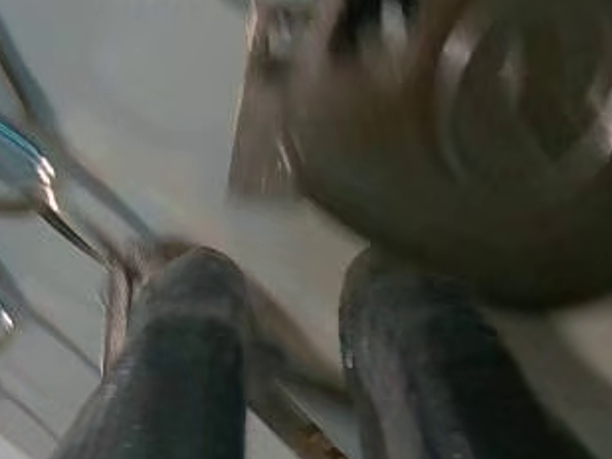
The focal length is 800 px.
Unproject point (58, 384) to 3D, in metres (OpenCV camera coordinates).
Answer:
(-0.067, 0.042, 0.216)

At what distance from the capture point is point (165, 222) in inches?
5.40

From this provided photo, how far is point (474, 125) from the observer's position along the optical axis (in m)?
0.082

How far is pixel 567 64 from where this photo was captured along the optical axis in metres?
0.075

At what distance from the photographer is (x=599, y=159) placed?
0.254 ft

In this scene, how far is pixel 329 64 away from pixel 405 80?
0.010m

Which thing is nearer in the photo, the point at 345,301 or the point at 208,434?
the point at 208,434

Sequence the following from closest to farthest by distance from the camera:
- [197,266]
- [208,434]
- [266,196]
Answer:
1. [208,434]
2. [197,266]
3. [266,196]

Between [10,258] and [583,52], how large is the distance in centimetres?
14.0

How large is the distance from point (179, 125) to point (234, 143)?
10 millimetres

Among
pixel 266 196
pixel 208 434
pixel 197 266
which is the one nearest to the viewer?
pixel 208 434

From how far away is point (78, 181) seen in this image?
143mm

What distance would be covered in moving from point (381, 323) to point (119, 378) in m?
0.028

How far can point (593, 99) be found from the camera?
0.247 feet

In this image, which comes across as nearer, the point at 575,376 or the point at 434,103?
the point at 434,103

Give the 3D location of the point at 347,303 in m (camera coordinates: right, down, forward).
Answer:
(0.005, 0.009, 0.098)

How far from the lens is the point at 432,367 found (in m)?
0.075

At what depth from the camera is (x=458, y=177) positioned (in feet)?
0.279

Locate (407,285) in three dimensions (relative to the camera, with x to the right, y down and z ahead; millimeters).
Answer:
(11, 6, 89)

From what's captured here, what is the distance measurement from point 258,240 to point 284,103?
0.123ft

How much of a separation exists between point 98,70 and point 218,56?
26 mm

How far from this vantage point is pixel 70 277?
0.170 meters

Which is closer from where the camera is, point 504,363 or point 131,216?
point 504,363
